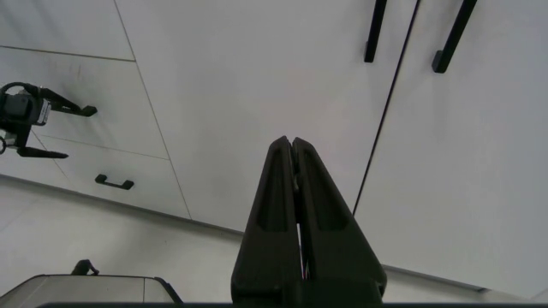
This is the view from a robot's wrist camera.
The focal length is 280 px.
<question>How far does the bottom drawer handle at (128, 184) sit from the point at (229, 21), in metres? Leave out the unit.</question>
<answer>0.506</answer>
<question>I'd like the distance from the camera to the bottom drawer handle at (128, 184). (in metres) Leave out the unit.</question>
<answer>0.679</answer>
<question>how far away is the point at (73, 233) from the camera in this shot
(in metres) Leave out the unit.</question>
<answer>0.816</answer>
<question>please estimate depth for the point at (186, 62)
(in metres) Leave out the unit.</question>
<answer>0.410</answer>
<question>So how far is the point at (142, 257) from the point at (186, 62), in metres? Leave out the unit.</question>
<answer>0.591</answer>
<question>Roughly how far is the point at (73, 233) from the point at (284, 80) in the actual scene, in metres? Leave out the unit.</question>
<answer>0.816</answer>
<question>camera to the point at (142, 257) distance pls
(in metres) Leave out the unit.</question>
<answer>0.761</answer>
